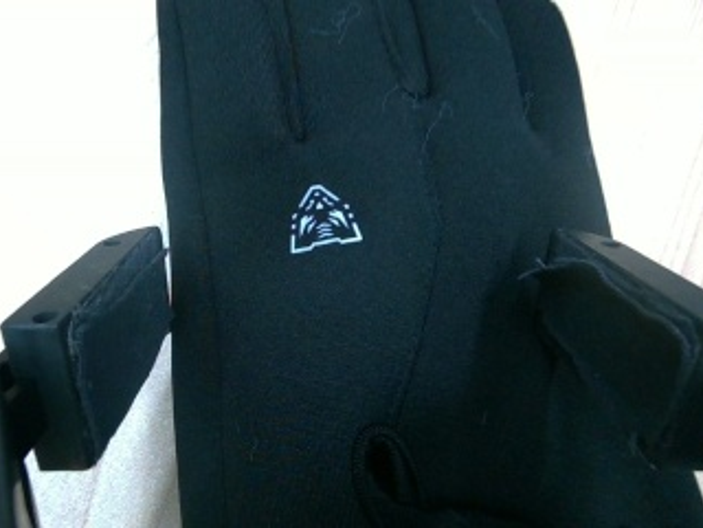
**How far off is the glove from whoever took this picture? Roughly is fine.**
Roughly 10 centimeters from the viewpoint.

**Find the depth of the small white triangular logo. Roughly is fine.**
Estimated at 11 centimeters.

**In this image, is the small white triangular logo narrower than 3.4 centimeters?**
Yes

